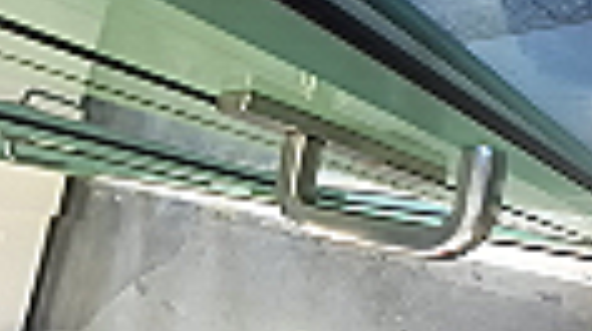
measured distance point 278,107 to point 403,228 (cm):
9.2
lens-to-point 293,62 distance (cm):
19.0
depth reading for point 403,228 (cm):
22.2
point 509,318 depth (cm):
111.2
additional distance point 343,313 beyond point 459,308 (cm):
29.7
